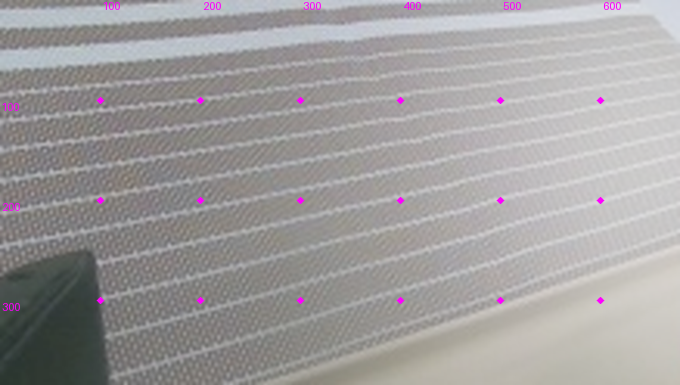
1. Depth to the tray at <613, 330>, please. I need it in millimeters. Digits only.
253
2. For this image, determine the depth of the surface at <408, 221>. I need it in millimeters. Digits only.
261
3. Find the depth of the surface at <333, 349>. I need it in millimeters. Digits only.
217
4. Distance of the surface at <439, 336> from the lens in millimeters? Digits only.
224
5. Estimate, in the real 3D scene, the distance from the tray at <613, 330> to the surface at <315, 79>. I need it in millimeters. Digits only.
158
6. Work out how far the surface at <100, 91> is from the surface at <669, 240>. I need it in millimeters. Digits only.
248
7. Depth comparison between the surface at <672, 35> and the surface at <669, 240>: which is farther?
surface at <672, 35>
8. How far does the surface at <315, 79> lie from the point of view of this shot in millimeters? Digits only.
295
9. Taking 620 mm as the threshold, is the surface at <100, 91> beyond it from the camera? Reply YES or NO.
NO
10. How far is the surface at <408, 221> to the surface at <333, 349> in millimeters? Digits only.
66
